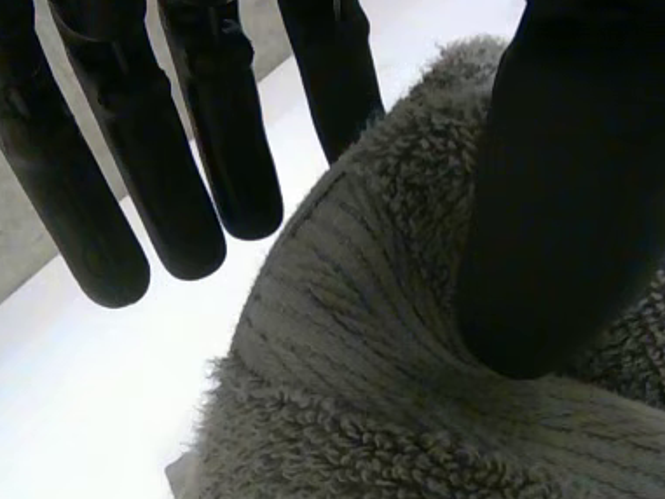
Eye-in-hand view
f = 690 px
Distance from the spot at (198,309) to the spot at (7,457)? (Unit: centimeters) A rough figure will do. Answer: About 15 centimeters
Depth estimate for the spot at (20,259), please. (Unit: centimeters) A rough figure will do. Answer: About 65 centimeters
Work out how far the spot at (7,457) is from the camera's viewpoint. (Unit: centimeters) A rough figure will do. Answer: About 41 centimeters
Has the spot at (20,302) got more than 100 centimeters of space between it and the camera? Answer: Nope
